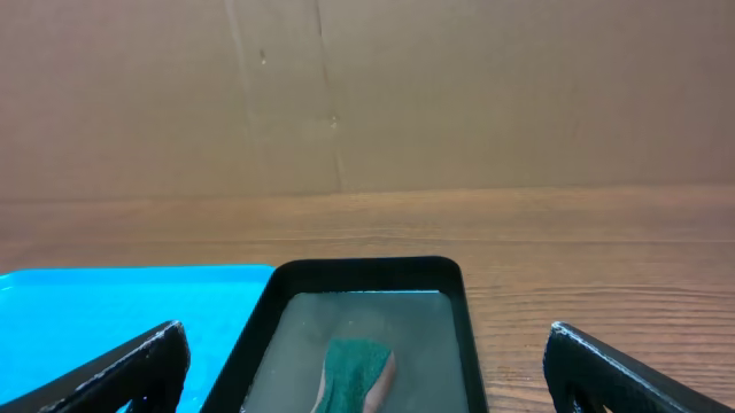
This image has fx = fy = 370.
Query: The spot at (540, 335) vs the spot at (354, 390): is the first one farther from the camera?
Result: yes
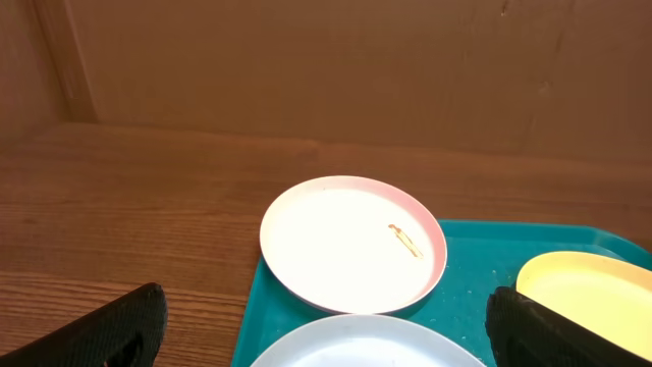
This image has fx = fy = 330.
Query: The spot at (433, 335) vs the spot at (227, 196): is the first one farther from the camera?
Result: no
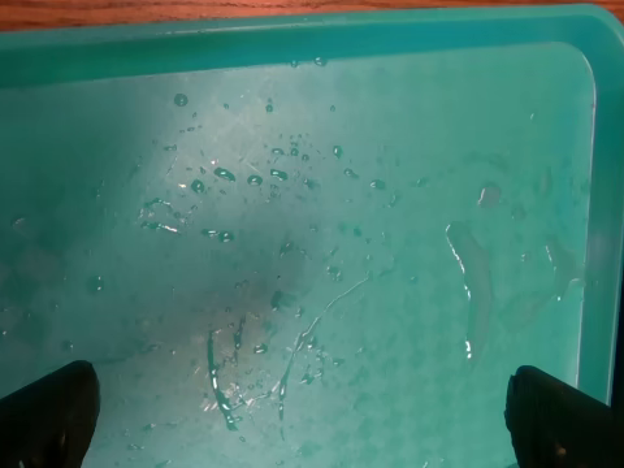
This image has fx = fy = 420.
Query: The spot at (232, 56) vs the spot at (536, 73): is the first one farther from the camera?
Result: no
